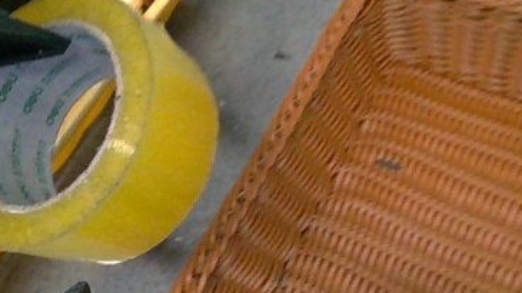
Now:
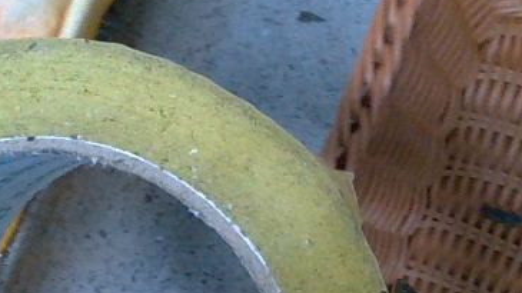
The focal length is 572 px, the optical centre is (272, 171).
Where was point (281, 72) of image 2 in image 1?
[260, 85]
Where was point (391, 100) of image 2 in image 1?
[326, 78]
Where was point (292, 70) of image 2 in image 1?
[268, 84]
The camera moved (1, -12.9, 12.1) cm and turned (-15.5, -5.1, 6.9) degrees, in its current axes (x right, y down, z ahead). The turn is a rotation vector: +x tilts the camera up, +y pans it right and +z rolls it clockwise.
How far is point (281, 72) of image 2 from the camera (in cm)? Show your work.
In image 1: (260, 85)
Lens distortion: small
Corrected for the turn = (260, 85) rotated by (15.5, 5.1, -6.9) degrees = (291, -85)
Shift in y = -85 - 72 = -157 px
Pixels from centre = -85 - 171 = -256 px
Depth = (focal length * move down - pixels from centre * move ahead) / shift = (572 * (-12.9) - (-256) * 12.1) / (-157) = (-7378.8 - (-3097.6)) / (-157) = -4281.2 / (-157) = 27.3 cm
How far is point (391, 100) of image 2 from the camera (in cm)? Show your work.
In image 1: (326, 78)
Lens distortion: small
Corrected for the turn = (326, 78) rotated by (15.5, 5.1, -6.9) degrees = (362, -105)
Shift in y = -105 - 100 = -205 px
Pixels from centre = -105 - 171 = -276 px
Depth = (focal length * move down - pixels from centre * move ahead) / shift = (572 * (-12.9) - (-276) * 12.1) / (-205) = (-7378.8 - (-3339.6)) / (-205) = -4039.2 / (-205) = 19.7 cm
